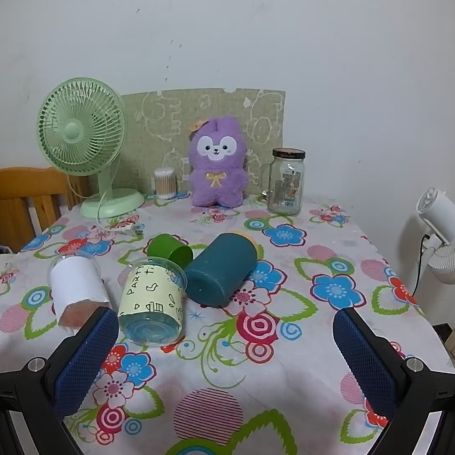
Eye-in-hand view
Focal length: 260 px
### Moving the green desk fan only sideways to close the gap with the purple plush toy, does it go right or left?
right

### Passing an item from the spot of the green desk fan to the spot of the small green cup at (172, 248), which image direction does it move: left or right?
right

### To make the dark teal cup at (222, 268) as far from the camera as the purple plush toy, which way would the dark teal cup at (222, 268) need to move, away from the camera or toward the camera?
away from the camera

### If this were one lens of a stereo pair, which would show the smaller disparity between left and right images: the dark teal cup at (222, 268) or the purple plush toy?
the purple plush toy

